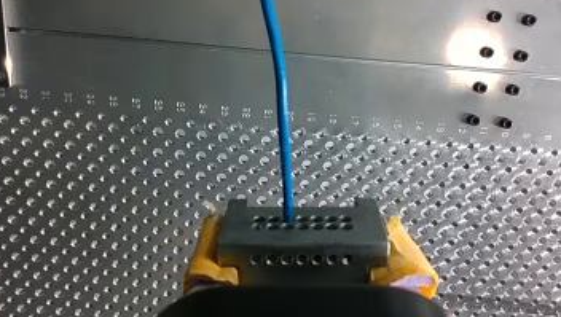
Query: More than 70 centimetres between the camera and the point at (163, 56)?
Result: No.
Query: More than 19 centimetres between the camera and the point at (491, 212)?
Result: Yes.
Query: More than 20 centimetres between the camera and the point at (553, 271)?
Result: Yes.
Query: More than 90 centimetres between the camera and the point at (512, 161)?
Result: No.
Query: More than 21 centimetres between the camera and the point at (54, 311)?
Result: Yes.
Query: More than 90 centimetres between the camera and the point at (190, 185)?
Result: No.
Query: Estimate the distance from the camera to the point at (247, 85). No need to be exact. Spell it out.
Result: Forty-three centimetres.
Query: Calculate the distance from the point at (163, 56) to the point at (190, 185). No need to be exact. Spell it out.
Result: Twelve centimetres.
